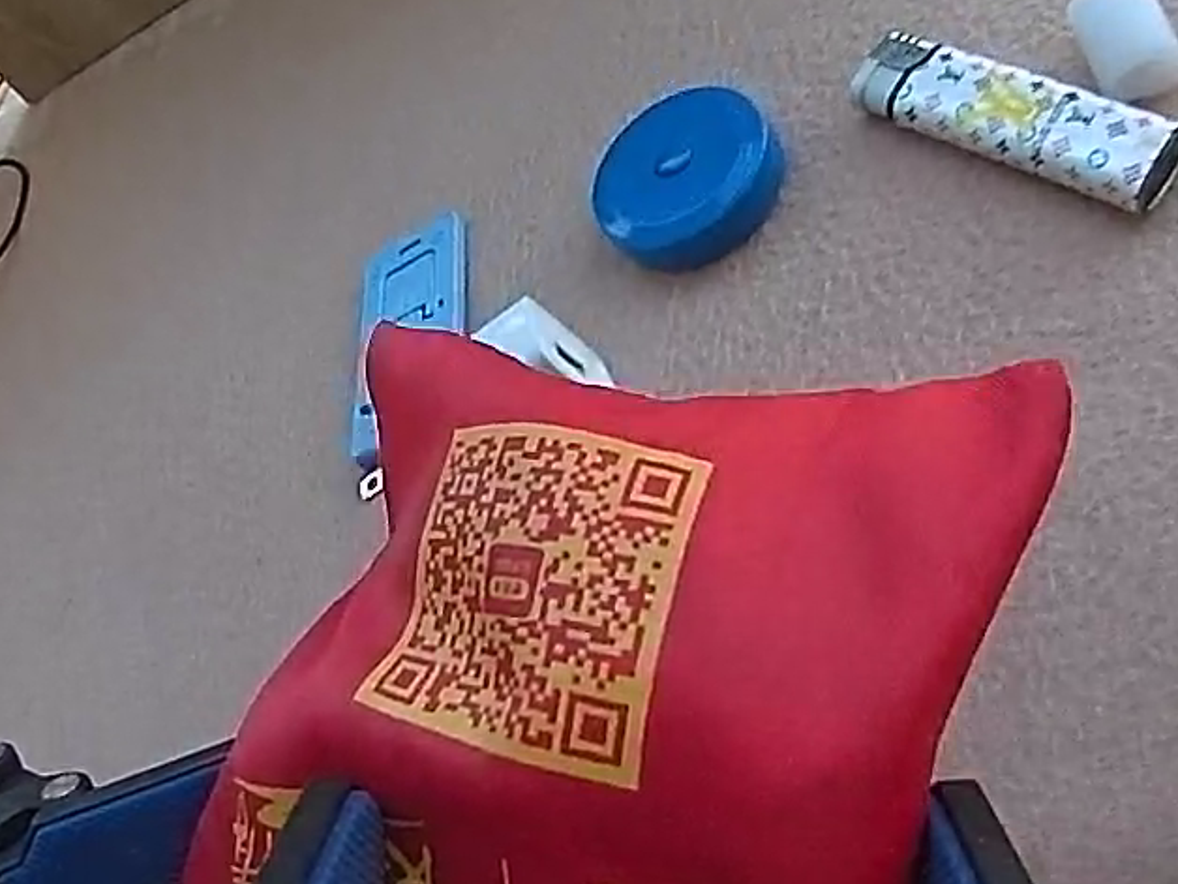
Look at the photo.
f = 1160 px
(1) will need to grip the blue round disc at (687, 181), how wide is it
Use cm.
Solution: approx. 5 cm
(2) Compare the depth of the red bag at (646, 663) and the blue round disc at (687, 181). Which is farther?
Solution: the blue round disc
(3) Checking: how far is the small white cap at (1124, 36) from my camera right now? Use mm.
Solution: approx. 223 mm
